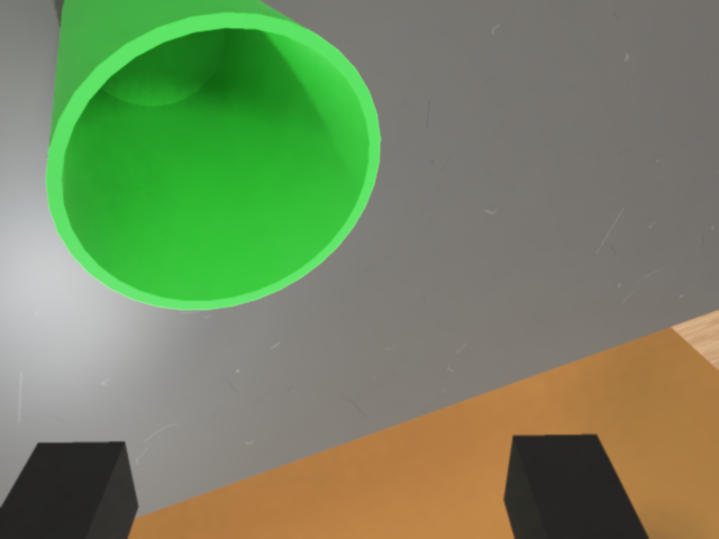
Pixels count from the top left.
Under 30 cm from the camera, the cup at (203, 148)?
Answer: Yes.
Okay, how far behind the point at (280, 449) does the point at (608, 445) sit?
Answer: 37.1 cm.
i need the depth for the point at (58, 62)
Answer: 16.9 cm.
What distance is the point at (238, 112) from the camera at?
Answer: 22.6 cm.
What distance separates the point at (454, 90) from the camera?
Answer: 29.6 cm.
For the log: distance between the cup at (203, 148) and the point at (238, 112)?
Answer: 1.7 cm.
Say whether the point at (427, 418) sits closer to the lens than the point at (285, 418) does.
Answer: No.
